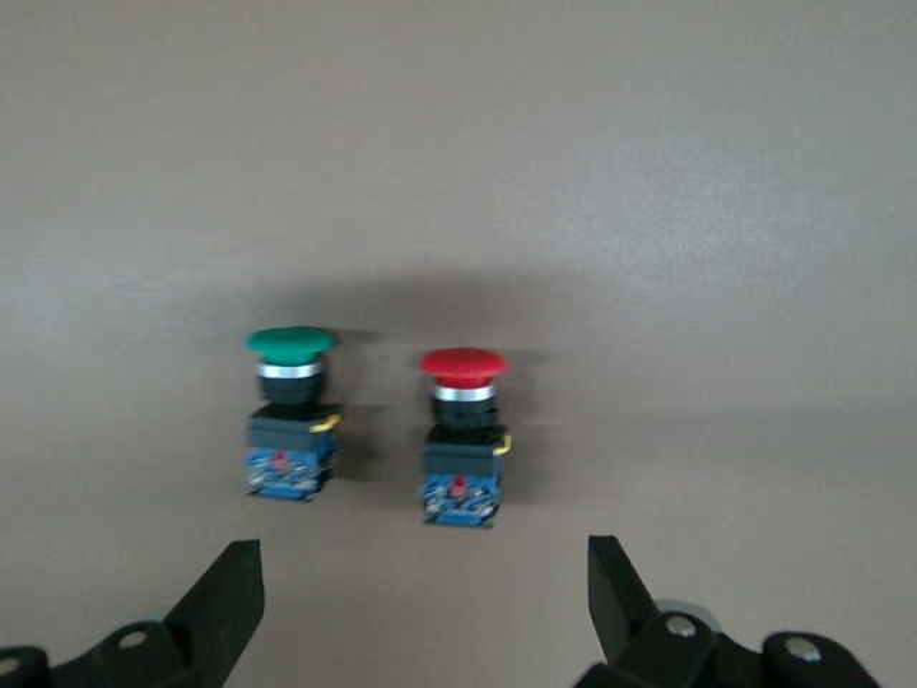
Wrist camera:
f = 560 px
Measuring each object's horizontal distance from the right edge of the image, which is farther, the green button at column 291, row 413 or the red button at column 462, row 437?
The green button
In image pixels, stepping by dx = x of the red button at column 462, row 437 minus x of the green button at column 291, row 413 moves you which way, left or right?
Right
